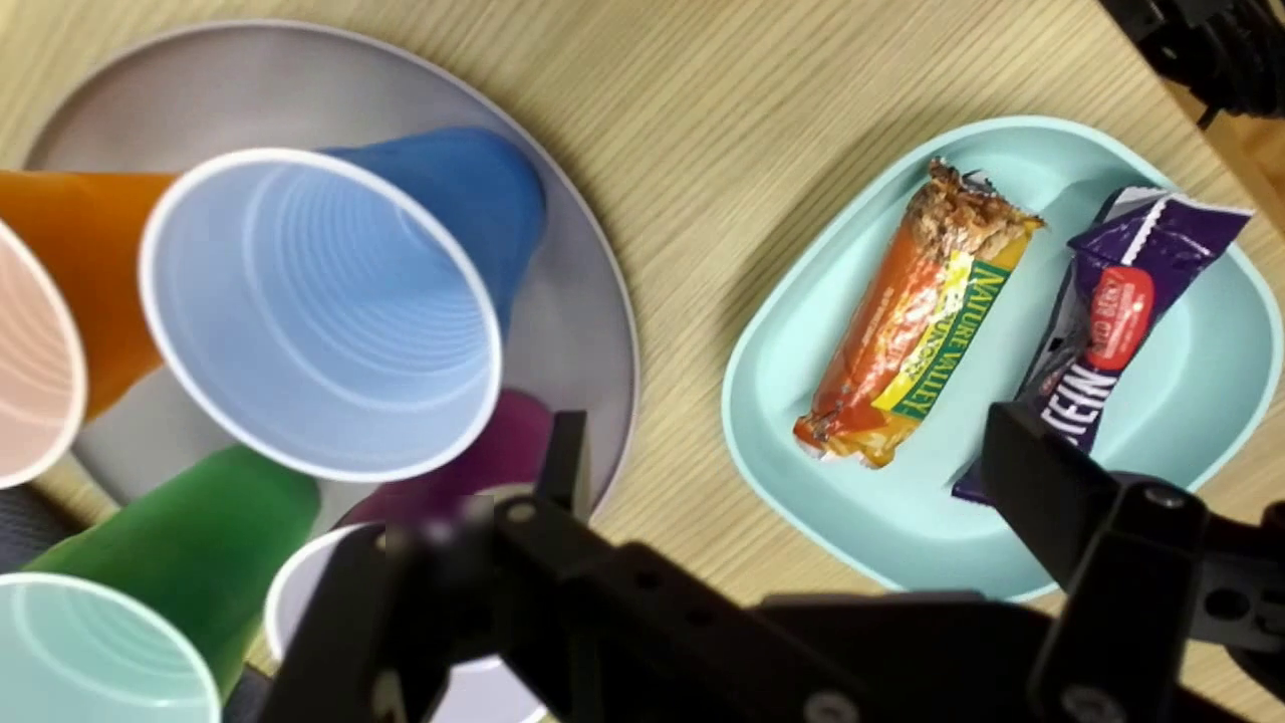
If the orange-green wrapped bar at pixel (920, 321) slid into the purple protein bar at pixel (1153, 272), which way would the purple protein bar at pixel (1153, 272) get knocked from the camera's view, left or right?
right
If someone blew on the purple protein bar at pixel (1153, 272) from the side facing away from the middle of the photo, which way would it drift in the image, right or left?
left
